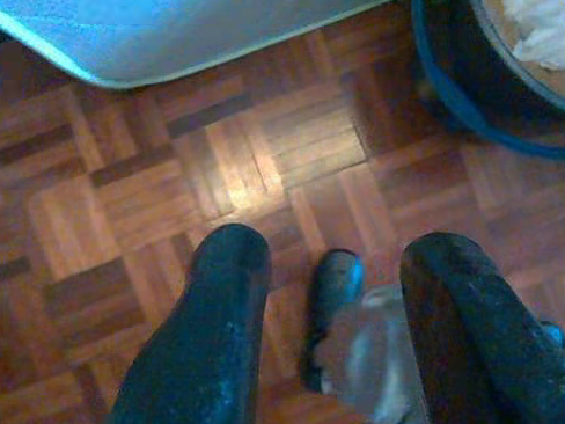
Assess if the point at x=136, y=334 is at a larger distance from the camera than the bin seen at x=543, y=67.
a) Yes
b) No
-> a) Yes
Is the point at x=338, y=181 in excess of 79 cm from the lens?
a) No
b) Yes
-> a) No
